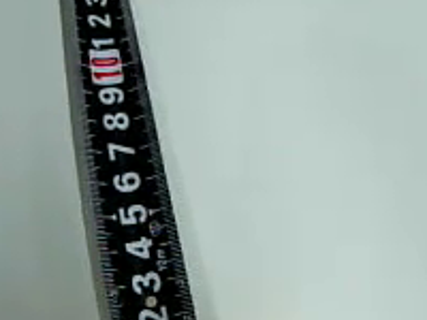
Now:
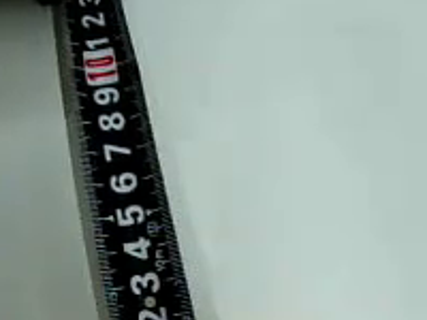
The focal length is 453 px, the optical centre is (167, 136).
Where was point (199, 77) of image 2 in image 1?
out of view
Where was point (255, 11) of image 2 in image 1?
out of view
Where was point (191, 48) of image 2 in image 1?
out of view
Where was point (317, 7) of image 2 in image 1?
out of view
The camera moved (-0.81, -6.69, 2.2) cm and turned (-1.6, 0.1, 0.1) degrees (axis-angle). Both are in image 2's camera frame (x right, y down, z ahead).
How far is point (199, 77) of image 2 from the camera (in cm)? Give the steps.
In image 1: out of view, so can't triangulate
Depth by eye ≈ 15.8 cm
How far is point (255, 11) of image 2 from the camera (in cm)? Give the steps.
In image 1: out of view, so can't triangulate
Depth by eye ≈ 16.7 cm
